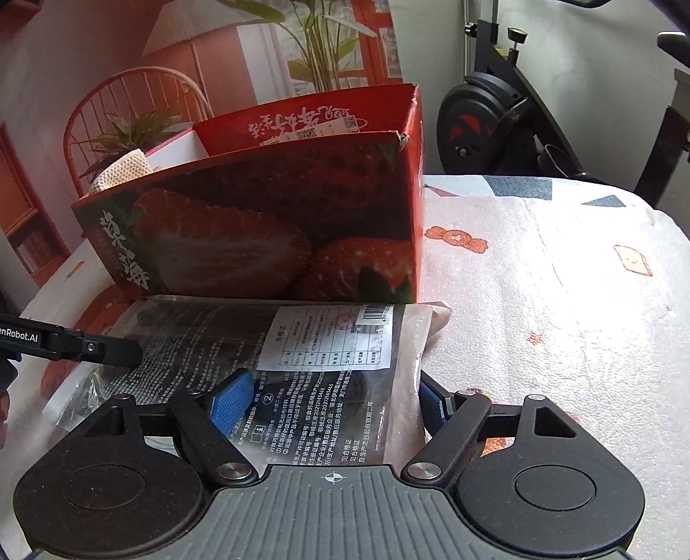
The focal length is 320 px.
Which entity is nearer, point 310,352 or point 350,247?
point 310,352

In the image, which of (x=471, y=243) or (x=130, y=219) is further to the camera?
(x=471, y=243)

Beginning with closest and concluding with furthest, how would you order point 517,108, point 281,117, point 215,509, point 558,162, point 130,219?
point 215,509, point 130,219, point 281,117, point 558,162, point 517,108

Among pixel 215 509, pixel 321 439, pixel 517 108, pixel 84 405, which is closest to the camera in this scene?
pixel 215 509

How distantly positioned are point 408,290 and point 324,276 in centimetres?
5.3

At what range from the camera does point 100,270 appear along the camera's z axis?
1.306ft

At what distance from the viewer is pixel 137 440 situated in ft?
0.200

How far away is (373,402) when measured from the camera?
0.444ft

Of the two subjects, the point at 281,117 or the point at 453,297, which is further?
the point at 281,117

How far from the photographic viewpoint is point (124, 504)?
40mm

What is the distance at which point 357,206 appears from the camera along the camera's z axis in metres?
0.161

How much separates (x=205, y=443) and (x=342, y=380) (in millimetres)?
87

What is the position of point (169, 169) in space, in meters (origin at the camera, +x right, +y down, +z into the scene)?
(-0.102, -0.084, 0.173)

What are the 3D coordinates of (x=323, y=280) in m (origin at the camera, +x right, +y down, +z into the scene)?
(-0.005, -0.013, 0.207)

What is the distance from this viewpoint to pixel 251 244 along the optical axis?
0.658ft

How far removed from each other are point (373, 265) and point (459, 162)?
100.7cm

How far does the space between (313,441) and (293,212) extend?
0.120 metres

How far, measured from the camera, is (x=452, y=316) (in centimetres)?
21.4

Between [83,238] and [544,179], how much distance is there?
1.062 m

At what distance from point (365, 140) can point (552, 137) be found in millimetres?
774

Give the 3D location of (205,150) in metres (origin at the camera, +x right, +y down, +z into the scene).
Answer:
(-0.179, -0.215, 0.400)

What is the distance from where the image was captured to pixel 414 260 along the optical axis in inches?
7.08

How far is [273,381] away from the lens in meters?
0.153
